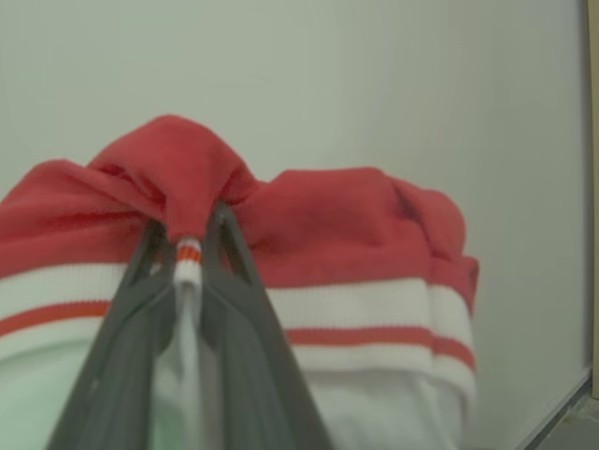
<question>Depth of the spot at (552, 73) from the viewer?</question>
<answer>94.4 centimeters.</answer>
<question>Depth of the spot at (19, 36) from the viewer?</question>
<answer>33.7 centimeters.</answer>
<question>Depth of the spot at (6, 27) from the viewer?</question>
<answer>32.9 centimeters.</answer>
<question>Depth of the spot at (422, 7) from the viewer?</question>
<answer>67.6 centimeters.</answer>
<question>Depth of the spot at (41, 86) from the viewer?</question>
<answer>35.5 centimeters.</answer>
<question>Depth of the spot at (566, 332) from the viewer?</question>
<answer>112.3 centimeters.</answer>
